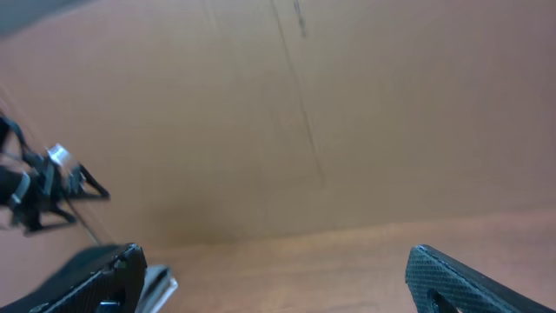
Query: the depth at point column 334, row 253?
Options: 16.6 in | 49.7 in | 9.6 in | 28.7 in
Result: 28.7 in
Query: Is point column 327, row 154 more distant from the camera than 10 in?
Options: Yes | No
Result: Yes
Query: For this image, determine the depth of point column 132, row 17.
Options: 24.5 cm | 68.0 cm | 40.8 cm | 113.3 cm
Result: 68.0 cm
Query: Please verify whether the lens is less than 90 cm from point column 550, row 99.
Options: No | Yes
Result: Yes
